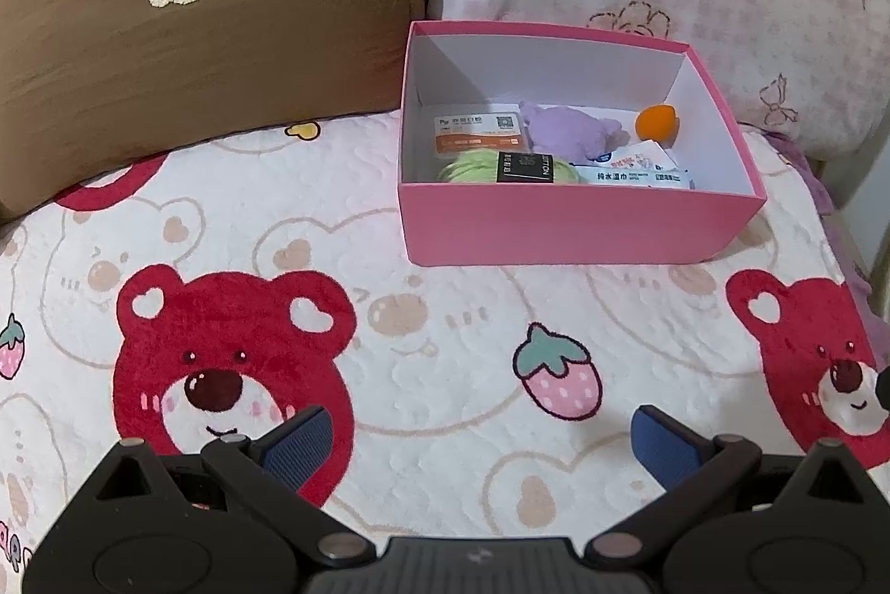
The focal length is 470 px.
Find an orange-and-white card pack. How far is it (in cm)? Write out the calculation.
Position in the image: (476, 134)
Endpoints: (433, 134), (523, 127)
Apparent span = sqrt((523 - 433)**2 + (134 - 127)**2) = 90 px
Real span ~ 8.4 cm
Distance = focal length * real span / apparent span = 470 * 8.4 / 90 = 43.9 cm
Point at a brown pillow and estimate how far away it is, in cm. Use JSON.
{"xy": [191, 27], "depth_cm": 32.3}
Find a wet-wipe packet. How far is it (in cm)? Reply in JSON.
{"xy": [639, 171], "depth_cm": 39.5}
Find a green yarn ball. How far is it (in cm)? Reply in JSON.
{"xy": [504, 168], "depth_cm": 34.5}
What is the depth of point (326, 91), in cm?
41.7
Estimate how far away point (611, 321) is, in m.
0.38
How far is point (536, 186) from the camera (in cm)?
29.7
